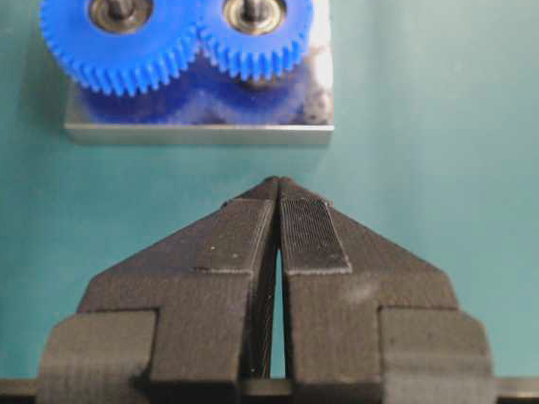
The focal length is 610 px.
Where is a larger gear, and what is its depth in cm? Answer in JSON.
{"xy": [134, 57], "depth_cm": 30.1}
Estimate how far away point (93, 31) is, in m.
0.305
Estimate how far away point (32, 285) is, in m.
0.319
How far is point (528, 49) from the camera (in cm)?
38.7
